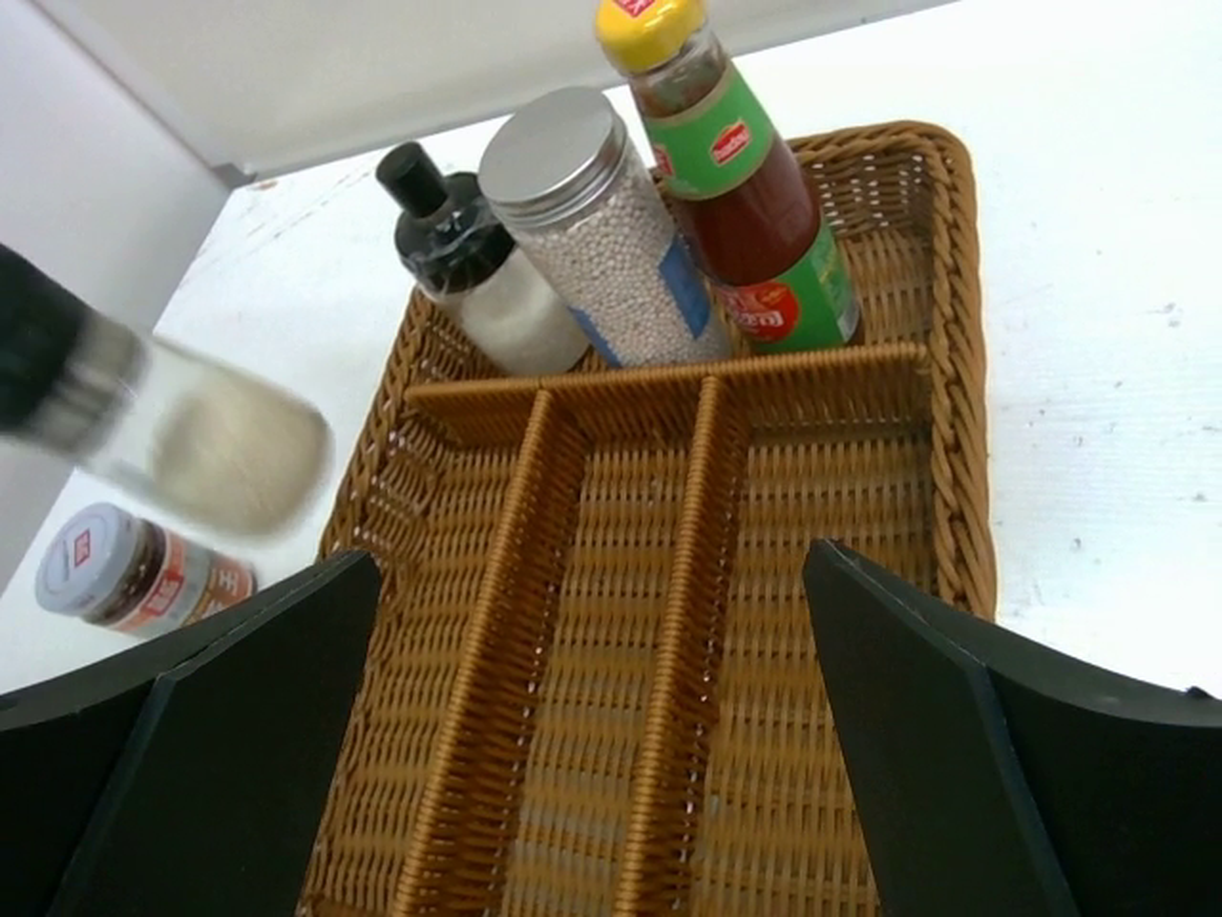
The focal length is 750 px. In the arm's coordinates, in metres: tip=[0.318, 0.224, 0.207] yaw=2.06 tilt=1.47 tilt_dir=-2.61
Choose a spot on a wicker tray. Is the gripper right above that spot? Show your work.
Wicker tray: at (592, 726)
Where the gripper would land: (802, 748)
Error right in the picture ≈ -0.088 m
Error up in the picture ≈ 0.018 m
Picture right, in the arm's axes = (cos(yaw), sin(yaw)) = (cos(2.06), sin(2.06)) = (-0.470, 0.883)
Picture up, in the arm's axes = (-sin(yaw), cos(yaw)) = (-0.883, -0.470)
Move = error right × picture right + error up × picture up = -0.088 × (-0.470, 0.883) + 0.018 × (-0.883, -0.470) = (0.025, -0.086) m
Goal = tip + move = (0.318, 0.224) + (0.025, -0.086) = (0.343, 0.138) m
Distance to move = √(0.025² + (-0.086)²) = 0.090 m
Lined up (within 0.02 m)? 0.090 ≥ 0.02, so no
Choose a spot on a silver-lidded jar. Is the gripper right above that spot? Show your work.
Silver-lidded jar: at (566, 182)
Where the gripper would land: (802, 748)
Error right in the picture ≈ -0.021 m
Error up in the picture ≈ 0.159 m
Picture right, in the arm's axes = (cos(yaw), sin(yaw)) = (cos(2.06), sin(2.06)) = (-0.470, 0.883)
Picture up, in the arm's axes = (-sin(yaw), cos(yaw)) = (-0.883, -0.470)
Move = error right × picture right + error up × picture up = -0.021 × (-0.470, 0.883) + 0.159 × (-0.883, -0.470) = (-0.131, -0.093) m
Goal = tip + move = (0.318, 0.224) + (-0.131, -0.093) = (0.187, 0.131) m
Distance to move = √((-0.131)² + (-0.093)²) = 0.161 m
Lined up (within 0.02 m)? 0.161 ≥ 0.02, so no
